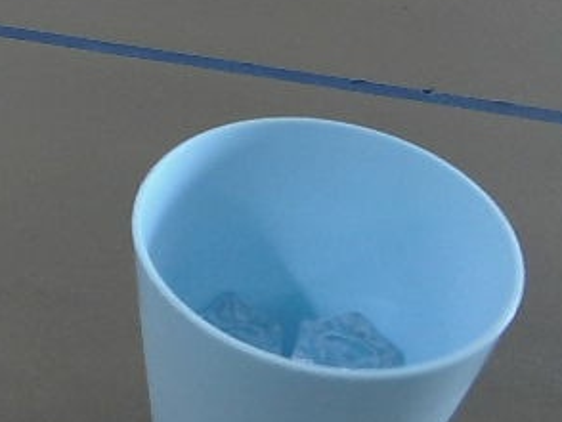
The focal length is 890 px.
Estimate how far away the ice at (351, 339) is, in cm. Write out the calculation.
Real size ~ 2.1 cm
Edges: (299, 339), (387, 339)
Apparent size = 387 - 299 = 88 px
Depth = focal length * real size / apparent size = 890 * 2.1 / 88 = 21.2 cm
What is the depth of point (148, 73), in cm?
38.3
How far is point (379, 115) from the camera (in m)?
0.368
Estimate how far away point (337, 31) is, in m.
0.424
